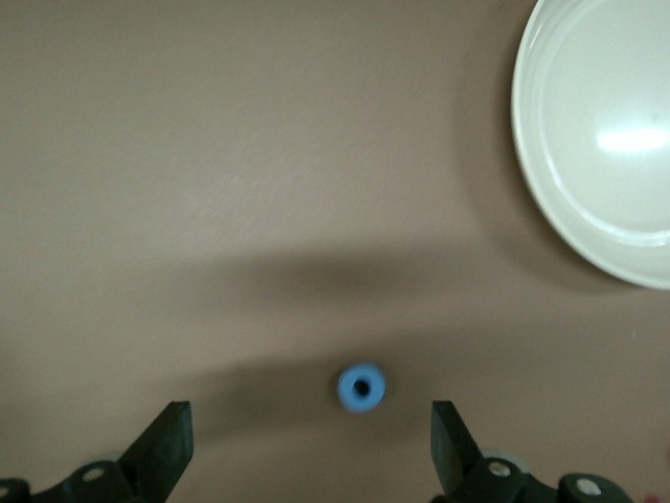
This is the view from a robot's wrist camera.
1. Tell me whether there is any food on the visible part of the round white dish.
No, the visible part of the dish is empty.
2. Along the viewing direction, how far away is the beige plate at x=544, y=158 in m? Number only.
0.225
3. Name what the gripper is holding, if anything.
Nothing
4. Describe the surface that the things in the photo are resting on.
A plain brownish-beige flat surface
